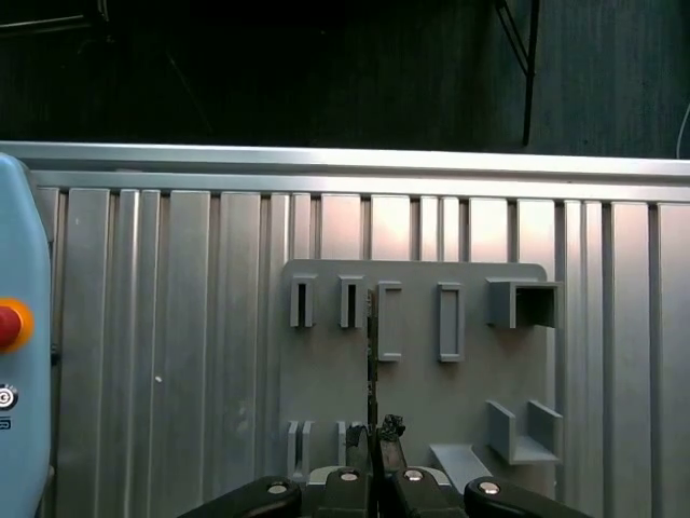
<question>Give me the direct distance from the surface at (116, 289) to the dark floor at (325, 65). Use cm.</question>
<answer>It comes to 102.6 centimetres.</answer>
<question>Find which of the surface at (615, 268) and the surface at (388, 83) lies farther from the camera.</question>
<answer>the surface at (388, 83)</answer>
<question>the depth at the dark floor at (325, 65) (cm)?</question>
<answer>It's about 117.5 centimetres away.</answer>
<question>Between the surface at (214, 96) and the surface at (388, 83), what's the distance (cm)?</question>
<answer>I'd say 48.0 centimetres.</answer>
<question>Could you tell me how far apart the surface at (59, 80) and the surface at (492, 134) really are (cm)?</question>
<answer>I'd say 119.1 centimetres.</answer>
<question>In terms of distance to the camera, which is greater: the surface at (492, 134) or the surface at (116, 289)?</question>
<answer>Probably the surface at (492, 134).</answer>
<question>what's the real distance the surface at (615, 268) to the surface at (654, 121)
Use cm.</question>
<answer>About 117.5 centimetres apart.</answer>
